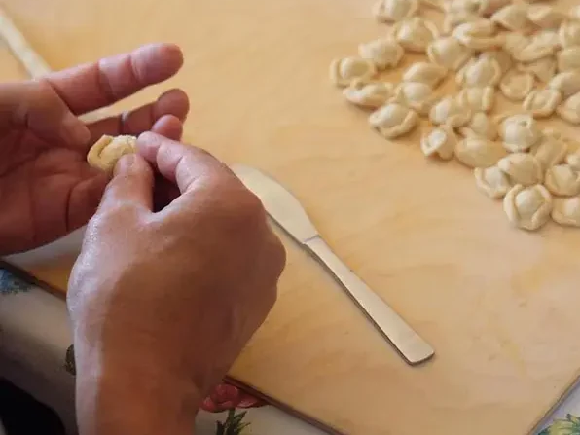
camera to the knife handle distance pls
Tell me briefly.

Maybe 70.5 centimeters.

